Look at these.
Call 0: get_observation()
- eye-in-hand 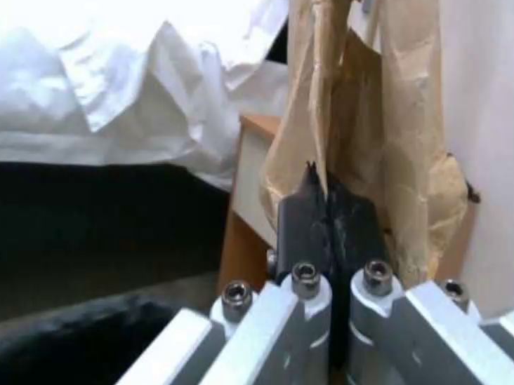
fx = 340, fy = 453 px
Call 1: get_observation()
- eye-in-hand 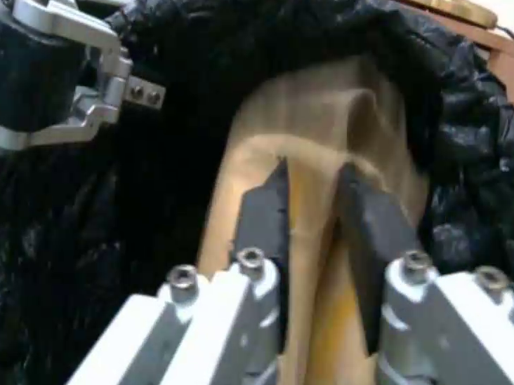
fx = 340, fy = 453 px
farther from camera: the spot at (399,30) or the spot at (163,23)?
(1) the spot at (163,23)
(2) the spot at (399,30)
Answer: 1
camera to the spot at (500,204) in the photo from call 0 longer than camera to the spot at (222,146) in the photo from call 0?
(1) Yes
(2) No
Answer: 2
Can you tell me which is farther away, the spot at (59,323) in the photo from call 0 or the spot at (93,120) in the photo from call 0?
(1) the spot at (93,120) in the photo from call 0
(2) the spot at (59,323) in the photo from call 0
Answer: 1
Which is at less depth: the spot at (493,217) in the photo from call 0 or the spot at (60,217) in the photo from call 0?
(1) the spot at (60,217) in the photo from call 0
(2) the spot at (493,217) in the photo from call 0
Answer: 2
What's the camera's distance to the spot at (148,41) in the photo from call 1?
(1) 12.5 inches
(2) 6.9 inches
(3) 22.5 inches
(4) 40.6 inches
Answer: 2
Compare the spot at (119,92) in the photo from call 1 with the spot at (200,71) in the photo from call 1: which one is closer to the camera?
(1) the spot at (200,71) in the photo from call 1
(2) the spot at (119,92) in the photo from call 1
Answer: 2
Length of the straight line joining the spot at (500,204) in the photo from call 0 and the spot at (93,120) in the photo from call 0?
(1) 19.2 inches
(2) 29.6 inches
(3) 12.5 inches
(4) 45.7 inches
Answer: 2
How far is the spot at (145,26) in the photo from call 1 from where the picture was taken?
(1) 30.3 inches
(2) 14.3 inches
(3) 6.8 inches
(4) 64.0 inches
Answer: 3
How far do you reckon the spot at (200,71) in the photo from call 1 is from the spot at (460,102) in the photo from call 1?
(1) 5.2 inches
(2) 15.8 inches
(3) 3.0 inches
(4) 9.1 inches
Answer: 1
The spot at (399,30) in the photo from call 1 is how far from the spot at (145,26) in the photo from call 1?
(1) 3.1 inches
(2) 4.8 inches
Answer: 2
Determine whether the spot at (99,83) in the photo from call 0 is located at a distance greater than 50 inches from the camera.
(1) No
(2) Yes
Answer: 1
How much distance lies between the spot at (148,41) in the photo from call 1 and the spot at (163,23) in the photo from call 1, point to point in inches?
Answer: 0.4 inches.
